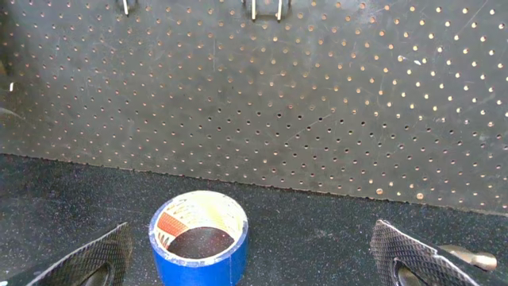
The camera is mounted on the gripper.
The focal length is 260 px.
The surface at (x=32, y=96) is 11cm above the work surface.
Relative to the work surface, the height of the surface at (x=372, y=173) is 4cm.
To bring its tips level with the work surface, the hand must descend 16cm.
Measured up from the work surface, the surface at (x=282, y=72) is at 16cm.
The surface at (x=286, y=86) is 14cm above the work surface.
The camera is 23cm above the work surface.
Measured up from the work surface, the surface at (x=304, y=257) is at 0cm.
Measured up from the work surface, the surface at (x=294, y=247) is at 0cm.
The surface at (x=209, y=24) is 21cm above the work surface.
